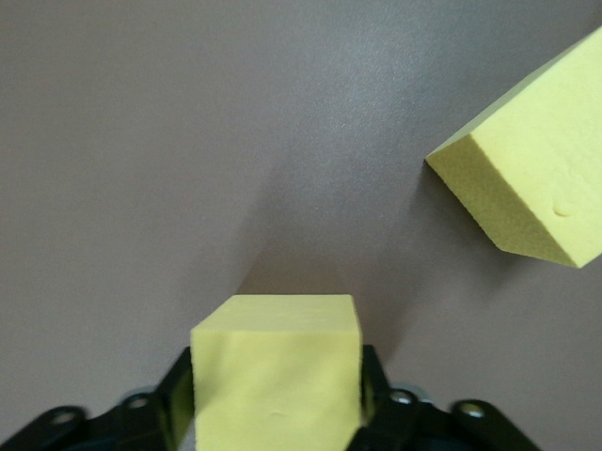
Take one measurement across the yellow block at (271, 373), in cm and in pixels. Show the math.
Real size ~ 6.0 cm
Opposite edges: (193, 373), (359, 373)
Size in the image = 359 - 193 = 166 px
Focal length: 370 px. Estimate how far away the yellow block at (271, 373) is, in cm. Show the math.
Depth = focal length * real size / size in the image = 370 * 6.0 / 166 = 13.4 cm
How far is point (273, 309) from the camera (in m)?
0.162
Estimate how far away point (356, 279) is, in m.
0.187
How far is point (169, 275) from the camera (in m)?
0.194
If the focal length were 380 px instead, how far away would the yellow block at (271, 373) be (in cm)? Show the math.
Depth = focal length * real size / size in the image = 380 * 6.0 / 166 = 13.7 cm
